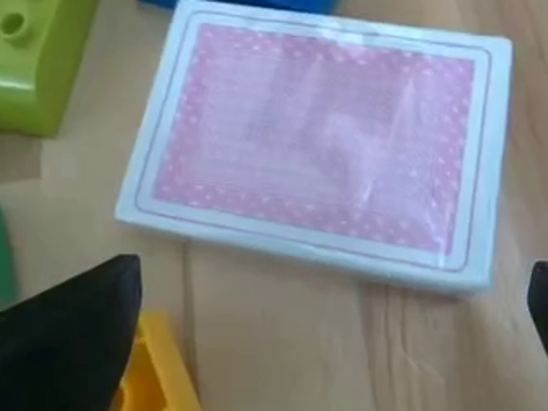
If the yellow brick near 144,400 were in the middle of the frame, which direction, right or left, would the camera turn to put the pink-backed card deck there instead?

right

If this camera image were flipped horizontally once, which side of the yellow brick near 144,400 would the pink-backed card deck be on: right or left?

left

